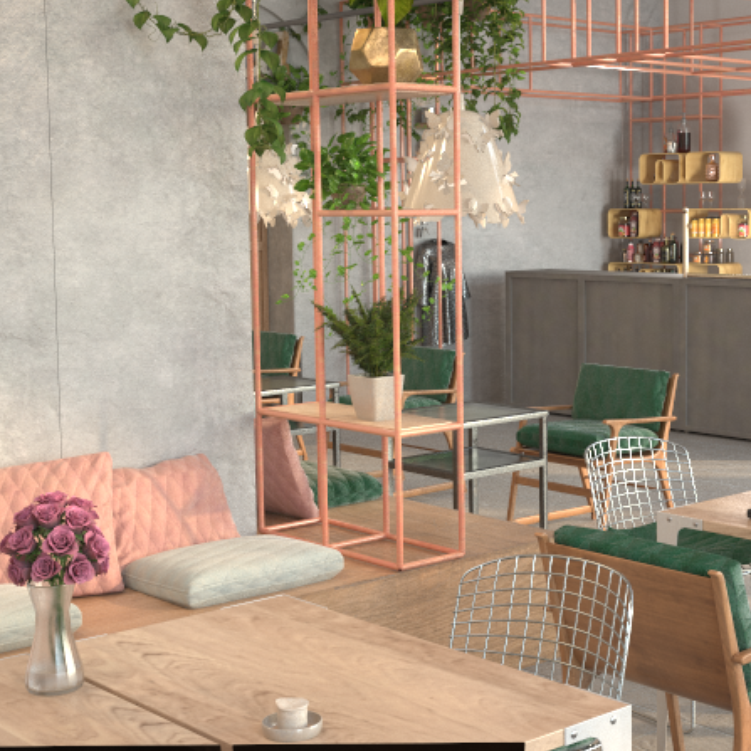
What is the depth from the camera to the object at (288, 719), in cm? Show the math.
Opposite edges: (261, 721), (322, 721)
Actual size parallel to the image plane: about 11.4 cm
Apparent size = 322 - 261 = 61 px
Focal length: about 1490 px
Depth = focal length * actual size / apparent size = 1490 * 11.4 / 61 = 278.5 cm
